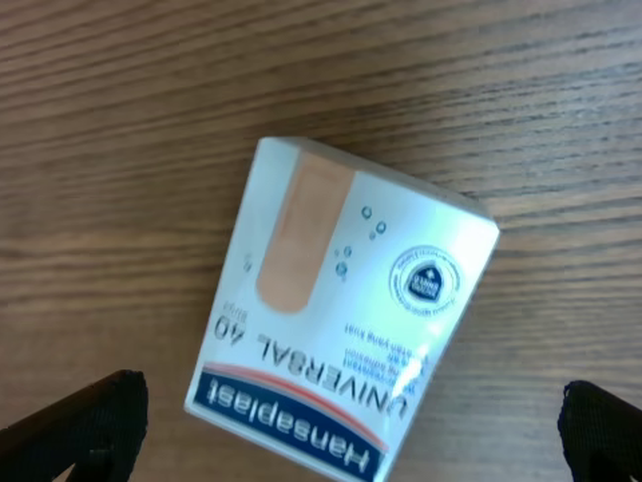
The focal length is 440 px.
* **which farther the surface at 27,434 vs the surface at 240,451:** the surface at 240,451
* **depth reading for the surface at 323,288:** 14.5 centimetres
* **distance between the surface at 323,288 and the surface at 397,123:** 6.8 centimetres
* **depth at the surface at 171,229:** 19.8 centimetres
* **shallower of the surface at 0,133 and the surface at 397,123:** the surface at 397,123
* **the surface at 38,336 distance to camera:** 23.3 centimetres
